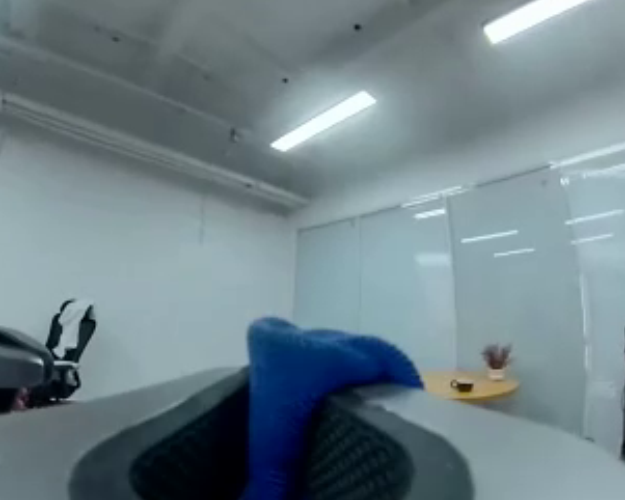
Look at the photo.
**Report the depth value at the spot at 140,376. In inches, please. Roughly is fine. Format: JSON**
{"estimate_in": 118}

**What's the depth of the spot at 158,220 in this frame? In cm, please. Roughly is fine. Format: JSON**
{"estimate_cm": 330}

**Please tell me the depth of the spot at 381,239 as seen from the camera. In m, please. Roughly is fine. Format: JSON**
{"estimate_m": 3.51}

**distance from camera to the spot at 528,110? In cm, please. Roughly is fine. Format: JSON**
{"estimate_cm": 248}

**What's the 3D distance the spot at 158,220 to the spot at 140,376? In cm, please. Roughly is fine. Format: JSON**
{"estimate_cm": 174}

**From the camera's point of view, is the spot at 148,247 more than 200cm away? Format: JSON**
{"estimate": true}

